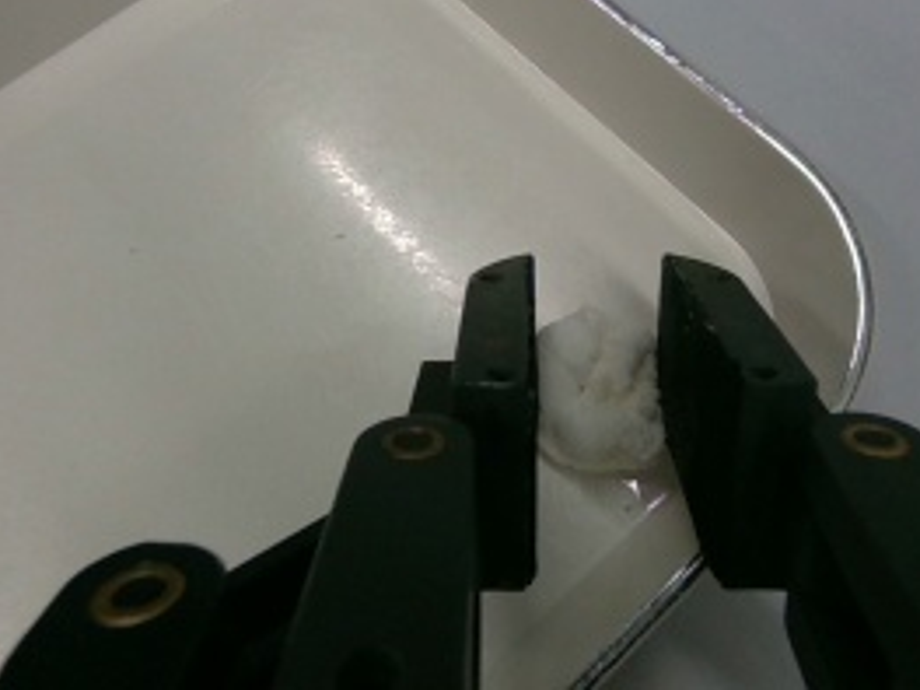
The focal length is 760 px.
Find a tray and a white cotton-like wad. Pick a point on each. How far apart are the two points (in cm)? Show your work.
Tray: pixel (176, 155), depth ≈ 13.3 cm
White cotton-like wad: pixel (599, 376), depth ≈ 8.8 cm
Offset in the image plane ≈ 7.7 cm
Depth offset = 13.3 − 8.8 = 4.5 cm
Total distance = √(offset in the image plane² + depth offset²) = √(7.7² + 4.5²) = 8.9 cm
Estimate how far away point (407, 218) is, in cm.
12.5
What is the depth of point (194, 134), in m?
0.134
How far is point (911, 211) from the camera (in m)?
0.124
